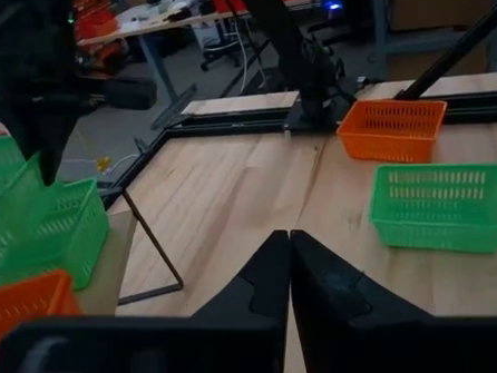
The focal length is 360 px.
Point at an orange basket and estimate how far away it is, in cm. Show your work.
Location: (405, 138)
Edges: (338, 129), (437, 132)
Apparent span = sqrt((437 - 338)**2 + (132 - 129)**2) = 99 px
Real span ~ 16.1 cm
Depth = focal length * real span / apparent span = 360 * 16.1 / 99 = 58.5 cm
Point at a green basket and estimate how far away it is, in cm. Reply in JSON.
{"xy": [441, 204], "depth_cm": 50.2}
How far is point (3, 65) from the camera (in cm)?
25.4
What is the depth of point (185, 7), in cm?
235.2
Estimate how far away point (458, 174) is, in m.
0.482
